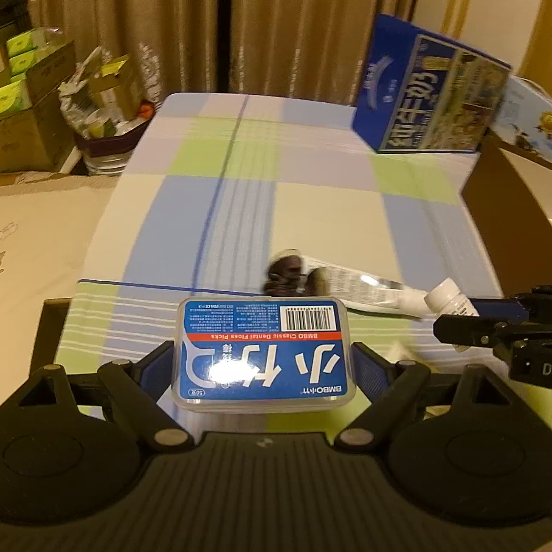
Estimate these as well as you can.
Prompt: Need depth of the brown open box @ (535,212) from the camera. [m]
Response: 0.264 metres.

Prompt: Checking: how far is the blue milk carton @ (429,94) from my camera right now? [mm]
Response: 389 millimetres.

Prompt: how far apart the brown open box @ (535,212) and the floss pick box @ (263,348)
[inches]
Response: 13.9 inches.

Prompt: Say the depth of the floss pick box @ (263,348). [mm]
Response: 140 millimetres.

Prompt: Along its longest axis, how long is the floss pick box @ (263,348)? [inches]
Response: 3.1 inches.

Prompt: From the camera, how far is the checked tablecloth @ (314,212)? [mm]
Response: 374 millimetres.

